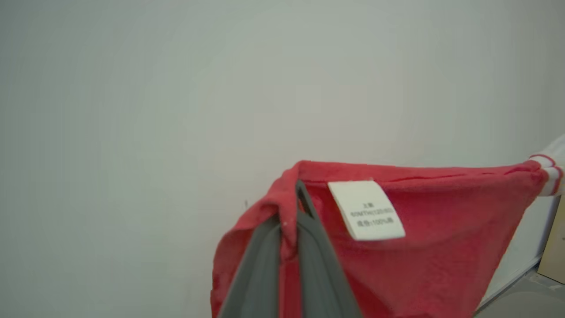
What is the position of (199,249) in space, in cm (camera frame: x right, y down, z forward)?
(-9.7, 11.7, 26.4)

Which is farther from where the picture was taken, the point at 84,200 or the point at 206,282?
the point at 206,282

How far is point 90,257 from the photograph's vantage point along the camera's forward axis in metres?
0.23

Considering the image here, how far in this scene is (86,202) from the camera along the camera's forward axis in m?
0.22

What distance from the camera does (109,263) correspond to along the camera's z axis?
23.7 cm

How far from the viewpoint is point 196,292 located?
0.27 m

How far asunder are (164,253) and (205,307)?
9.5 centimetres

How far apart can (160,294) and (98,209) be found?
0.414ft

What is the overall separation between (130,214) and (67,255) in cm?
7.9

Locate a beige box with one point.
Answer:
(554,252)

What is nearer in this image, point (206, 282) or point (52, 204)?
point (52, 204)

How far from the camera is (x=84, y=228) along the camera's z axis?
0.734 feet

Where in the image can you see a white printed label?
(366, 209)

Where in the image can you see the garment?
[441, 229]

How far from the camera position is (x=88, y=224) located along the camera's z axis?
0.22 meters

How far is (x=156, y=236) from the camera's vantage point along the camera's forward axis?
24.7 cm

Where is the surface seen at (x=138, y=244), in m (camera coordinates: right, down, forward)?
(-0.157, 0.102, 0.242)

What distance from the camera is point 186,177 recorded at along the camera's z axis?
0.27 m

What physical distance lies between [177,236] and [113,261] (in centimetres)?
7.2
